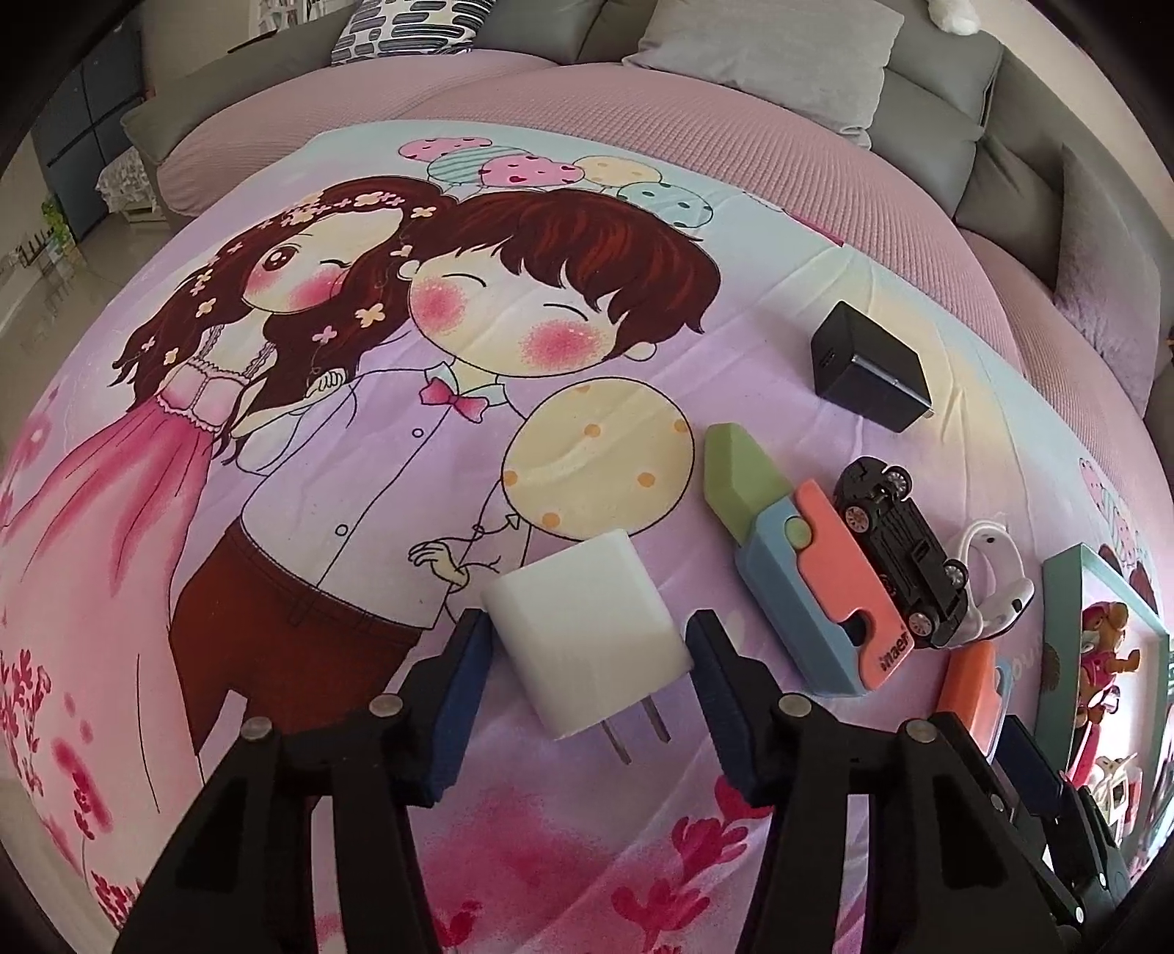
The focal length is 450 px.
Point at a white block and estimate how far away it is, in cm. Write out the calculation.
Location: (588, 634)
Endpoints: (550, 557), (625, 707)
Apparent span = sqrt((625 - 550)**2 + (707 - 557)**2) = 168 px
Actual span ~ 4.2 cm
Distance = focal length * actual span / apparent span = 450 * 4.2 / 168 = 11.2 cm
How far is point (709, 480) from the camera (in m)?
0.144
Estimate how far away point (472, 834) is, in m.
0.098
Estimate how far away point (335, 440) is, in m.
0.142
